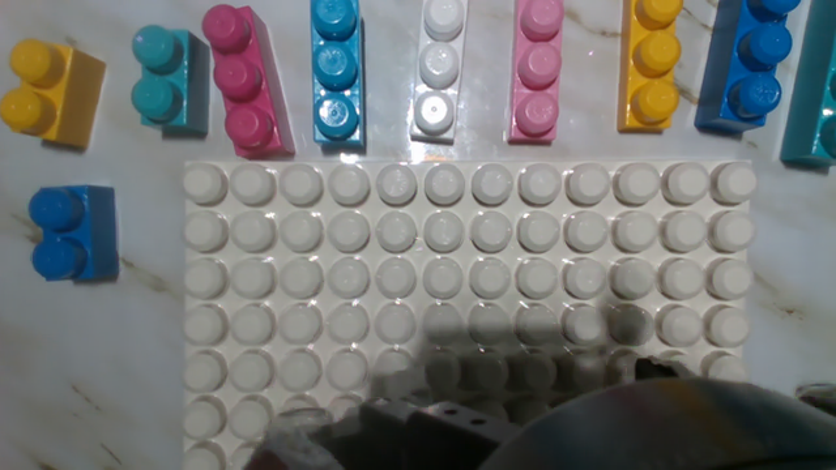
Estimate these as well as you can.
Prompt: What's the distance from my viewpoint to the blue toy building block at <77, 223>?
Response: 38.7 centimetres

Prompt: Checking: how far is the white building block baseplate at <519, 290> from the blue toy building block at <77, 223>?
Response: 29.4 centimetres

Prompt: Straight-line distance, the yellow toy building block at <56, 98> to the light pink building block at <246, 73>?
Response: 13.2 centimetres

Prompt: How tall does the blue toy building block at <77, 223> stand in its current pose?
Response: 5.2 centimetres

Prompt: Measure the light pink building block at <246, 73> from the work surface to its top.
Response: 5.6 centimetres

